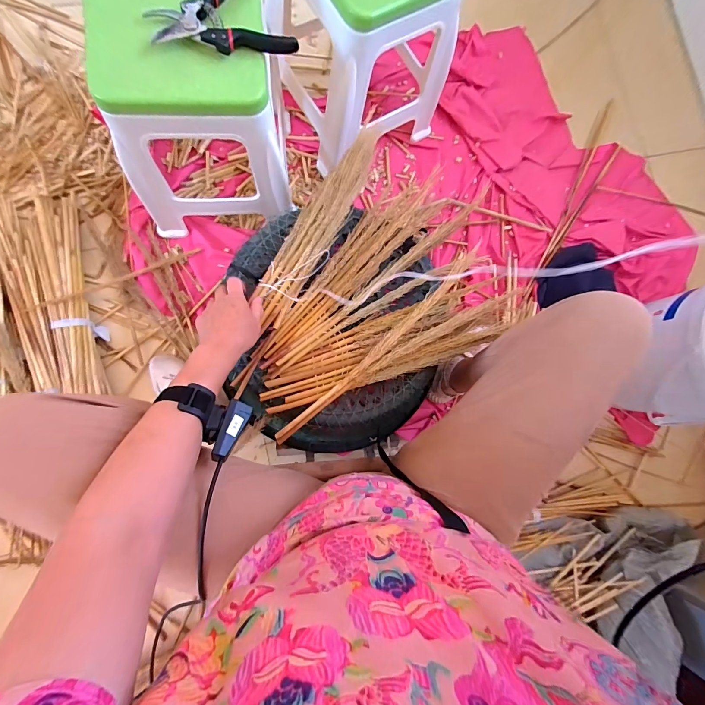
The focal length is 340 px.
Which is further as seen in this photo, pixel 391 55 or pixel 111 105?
pixel 391 55

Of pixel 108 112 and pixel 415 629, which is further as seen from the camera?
pixel 108 112

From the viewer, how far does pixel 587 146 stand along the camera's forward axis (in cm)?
97.5

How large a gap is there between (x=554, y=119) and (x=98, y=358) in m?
1.261

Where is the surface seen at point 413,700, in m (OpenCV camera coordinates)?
(0.031, 0.179, 0.174)

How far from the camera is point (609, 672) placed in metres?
0.199

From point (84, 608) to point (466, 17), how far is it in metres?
1.754

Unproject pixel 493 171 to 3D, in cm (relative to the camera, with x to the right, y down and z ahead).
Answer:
(35.3, -45.5, 88.1)

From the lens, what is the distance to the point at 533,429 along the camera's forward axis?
1.370ft

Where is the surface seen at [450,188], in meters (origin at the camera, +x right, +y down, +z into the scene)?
(0.249, -0.420, 0.892)

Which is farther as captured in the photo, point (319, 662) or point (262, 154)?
point (262, 154)

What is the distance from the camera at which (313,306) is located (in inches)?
22.13

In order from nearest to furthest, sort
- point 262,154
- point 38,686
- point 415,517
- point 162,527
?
1. point 38,686
2. point 162,527
3. point 415,517
4. point 262,154

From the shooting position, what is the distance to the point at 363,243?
578 mm

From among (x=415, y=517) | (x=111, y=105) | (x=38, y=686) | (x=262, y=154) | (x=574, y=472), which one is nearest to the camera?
(x=38, y=686)

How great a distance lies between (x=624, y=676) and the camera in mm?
197

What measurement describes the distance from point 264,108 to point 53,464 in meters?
0.527

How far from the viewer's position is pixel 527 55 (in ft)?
3.064

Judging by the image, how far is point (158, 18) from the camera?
476 mm

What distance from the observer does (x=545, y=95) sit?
929 mm

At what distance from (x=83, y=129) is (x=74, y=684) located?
102.4 centimetres

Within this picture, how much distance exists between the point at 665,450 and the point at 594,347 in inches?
27.98

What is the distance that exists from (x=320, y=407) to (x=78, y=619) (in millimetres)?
345
